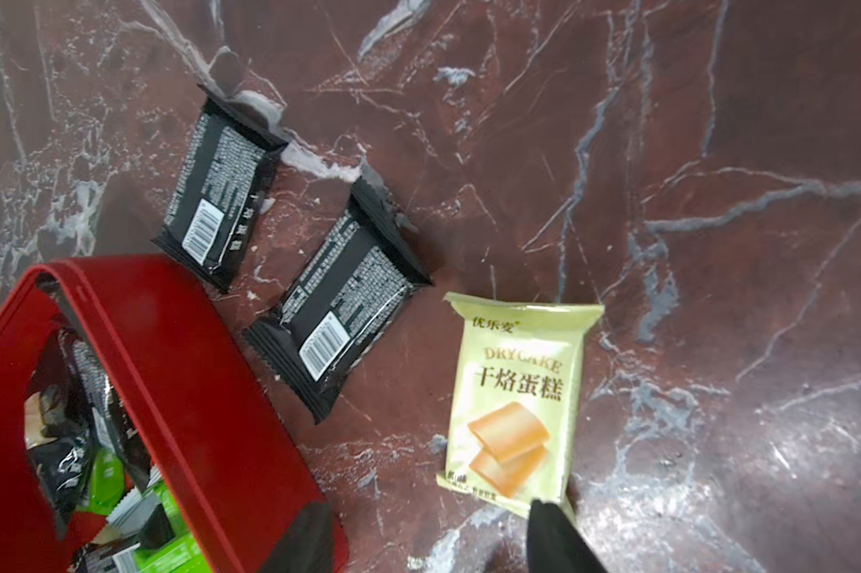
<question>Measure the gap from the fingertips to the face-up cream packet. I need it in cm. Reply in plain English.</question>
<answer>The gap between the jaw tips and the face-up cream packet is about 7.3 cm.</answer>
